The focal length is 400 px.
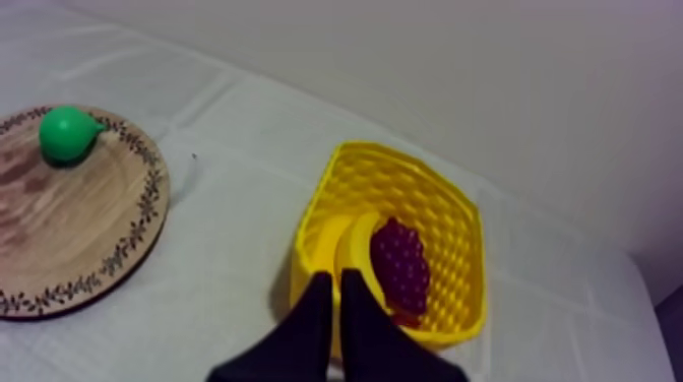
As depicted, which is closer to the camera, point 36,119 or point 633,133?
point 36,119

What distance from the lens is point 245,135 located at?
1.726 feet

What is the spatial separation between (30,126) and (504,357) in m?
0.655

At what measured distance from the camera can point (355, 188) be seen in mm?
451

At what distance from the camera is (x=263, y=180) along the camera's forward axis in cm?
48.1

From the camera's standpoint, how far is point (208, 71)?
0.607 meters

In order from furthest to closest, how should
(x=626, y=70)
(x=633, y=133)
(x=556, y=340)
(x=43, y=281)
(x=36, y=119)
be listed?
(x=633, y=133) > (x=626, y=70) > (x=556, y=340) > (x=36, y=119) > (x=43, y=281)

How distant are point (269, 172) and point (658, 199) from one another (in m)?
0.765

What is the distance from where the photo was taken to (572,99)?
586 mm

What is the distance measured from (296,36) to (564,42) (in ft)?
1.440

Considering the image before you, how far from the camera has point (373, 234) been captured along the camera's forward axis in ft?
1.451

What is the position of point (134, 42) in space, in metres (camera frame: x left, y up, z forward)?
(0.390, 0.269, 0.592)

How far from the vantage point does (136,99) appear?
495 millimetres

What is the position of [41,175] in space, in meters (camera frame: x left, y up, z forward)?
(0.352, 0.020, 0.345)

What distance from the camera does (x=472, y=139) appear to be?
0.663m

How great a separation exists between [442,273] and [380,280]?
7.3 cm

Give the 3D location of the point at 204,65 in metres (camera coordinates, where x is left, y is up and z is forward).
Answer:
(0.251, 0.215, 0.613)

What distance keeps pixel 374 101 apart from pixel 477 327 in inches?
17.58

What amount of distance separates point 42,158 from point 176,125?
0.624 feet

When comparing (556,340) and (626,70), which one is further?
(626,70)

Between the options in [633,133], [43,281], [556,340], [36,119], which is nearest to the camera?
[43,281]

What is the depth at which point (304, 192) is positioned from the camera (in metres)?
0.492

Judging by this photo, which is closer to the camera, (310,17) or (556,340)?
(556,340)
